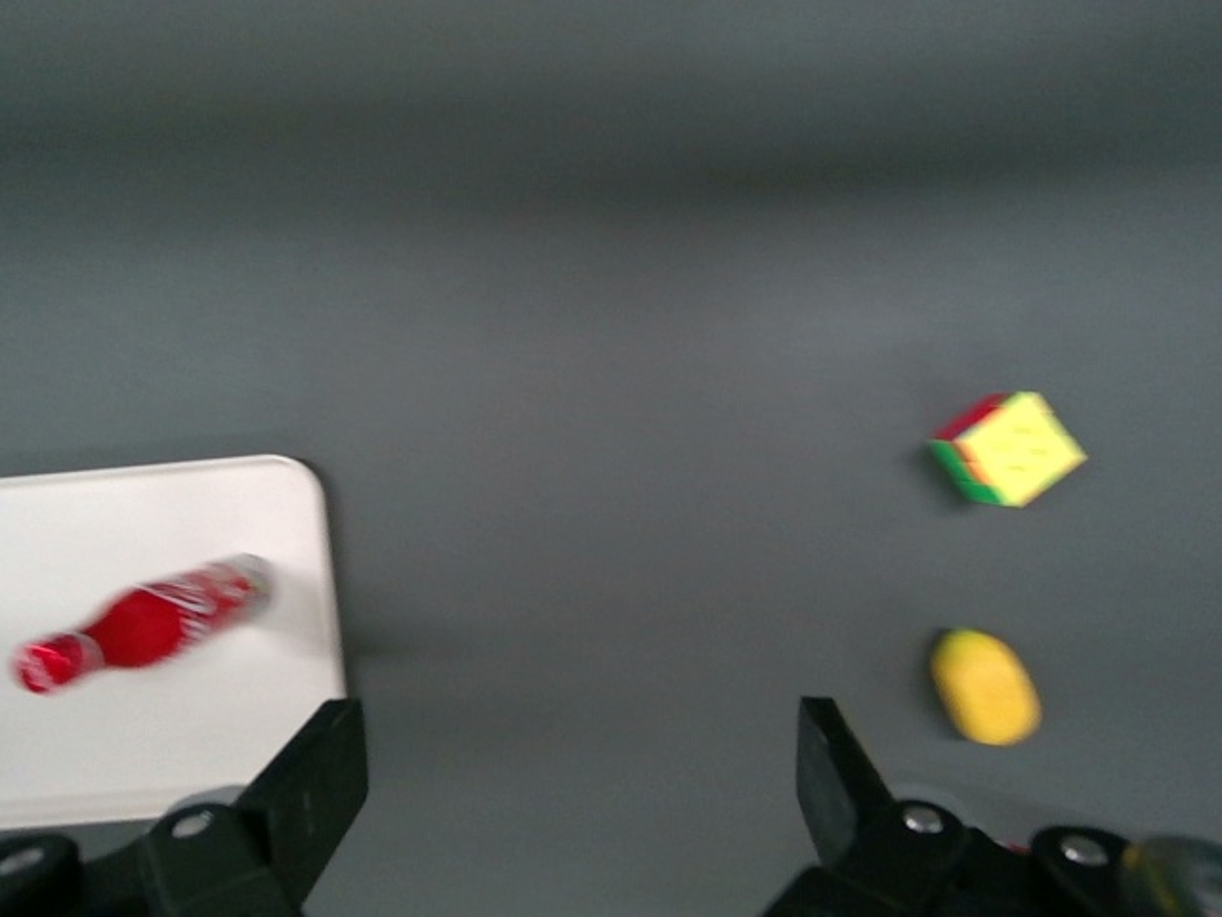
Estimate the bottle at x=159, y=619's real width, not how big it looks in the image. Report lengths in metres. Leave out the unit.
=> 0.045
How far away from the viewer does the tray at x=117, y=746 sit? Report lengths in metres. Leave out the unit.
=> 0.554
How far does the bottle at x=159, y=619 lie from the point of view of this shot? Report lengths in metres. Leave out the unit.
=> 0.422
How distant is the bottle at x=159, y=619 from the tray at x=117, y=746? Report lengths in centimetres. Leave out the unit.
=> 21.5
